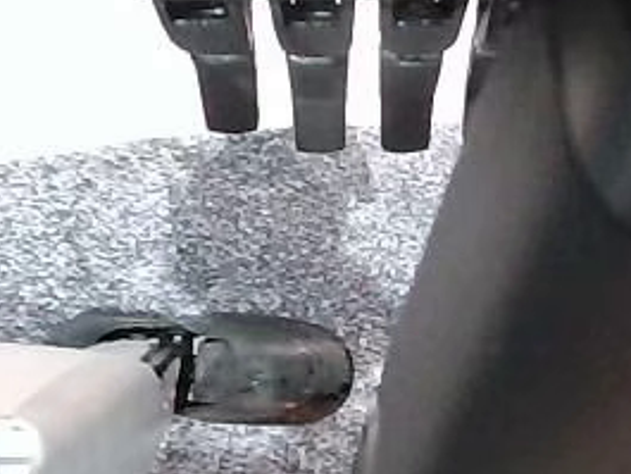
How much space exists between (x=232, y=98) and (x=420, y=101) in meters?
0.050

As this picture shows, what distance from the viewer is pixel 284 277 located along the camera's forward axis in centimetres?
47.8

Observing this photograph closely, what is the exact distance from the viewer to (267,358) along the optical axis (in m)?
0.437

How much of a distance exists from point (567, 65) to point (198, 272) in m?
0.425

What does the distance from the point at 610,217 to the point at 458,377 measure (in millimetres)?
24

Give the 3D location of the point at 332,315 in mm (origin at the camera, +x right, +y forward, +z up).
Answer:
(12, 480, -51)

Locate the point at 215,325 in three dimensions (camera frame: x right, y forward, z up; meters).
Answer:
(-0.058, 0.447, -0.052)

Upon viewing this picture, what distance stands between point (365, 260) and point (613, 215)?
0.429 meters

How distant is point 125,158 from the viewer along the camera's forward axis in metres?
0.471

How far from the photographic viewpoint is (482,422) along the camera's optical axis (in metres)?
0.072

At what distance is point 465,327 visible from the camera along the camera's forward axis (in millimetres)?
71

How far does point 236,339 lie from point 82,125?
0.170 metres

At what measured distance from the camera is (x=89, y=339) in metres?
0.448

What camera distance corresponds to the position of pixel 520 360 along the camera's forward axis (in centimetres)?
6.7

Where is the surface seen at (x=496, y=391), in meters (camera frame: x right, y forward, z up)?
(0.018, 0.070, -0.015)

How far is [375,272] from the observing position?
1.591ft

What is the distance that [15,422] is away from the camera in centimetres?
18.5
